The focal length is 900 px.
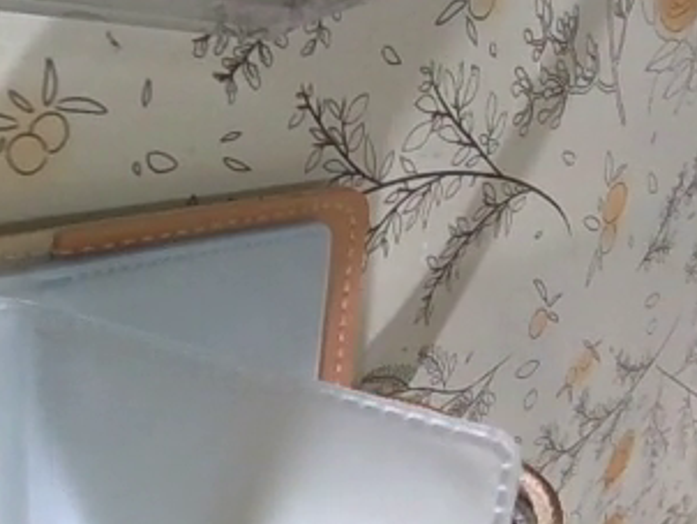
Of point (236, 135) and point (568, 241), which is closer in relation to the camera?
point (236, 135)

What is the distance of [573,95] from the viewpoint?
209 millimetres

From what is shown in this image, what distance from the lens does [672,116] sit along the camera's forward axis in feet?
0.85

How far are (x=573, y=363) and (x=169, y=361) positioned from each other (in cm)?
18.2

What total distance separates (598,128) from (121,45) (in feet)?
0.47

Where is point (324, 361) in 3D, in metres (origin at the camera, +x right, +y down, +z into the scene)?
(-0.004, 0.017, 0.151)

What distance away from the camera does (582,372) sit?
261 mm

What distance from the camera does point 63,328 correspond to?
98 millimetres

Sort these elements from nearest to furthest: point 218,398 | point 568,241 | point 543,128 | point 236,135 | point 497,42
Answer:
point 218,398 < point 236,135 < point 497,42 < point 543,128 < point 568,241

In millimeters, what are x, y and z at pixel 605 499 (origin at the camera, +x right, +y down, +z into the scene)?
(89, 82, 311)

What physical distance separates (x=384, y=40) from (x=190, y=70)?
0.04m

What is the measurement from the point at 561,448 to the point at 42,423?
0.643 feet

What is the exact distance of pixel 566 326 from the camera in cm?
24.3

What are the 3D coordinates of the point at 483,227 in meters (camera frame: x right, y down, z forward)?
(0.029, -0.007, 0.193)

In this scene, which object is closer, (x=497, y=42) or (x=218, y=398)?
(x=218, y=398)

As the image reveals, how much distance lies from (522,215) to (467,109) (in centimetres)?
3.9

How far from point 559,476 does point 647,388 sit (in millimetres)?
62

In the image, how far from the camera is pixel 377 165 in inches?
6.26

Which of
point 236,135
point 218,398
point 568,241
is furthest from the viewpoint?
point 568,241

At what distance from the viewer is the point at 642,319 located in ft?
0.95

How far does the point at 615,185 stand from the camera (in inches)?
9.49

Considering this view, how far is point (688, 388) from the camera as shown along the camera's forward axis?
352 mm

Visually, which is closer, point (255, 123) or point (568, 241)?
point (255, 123)
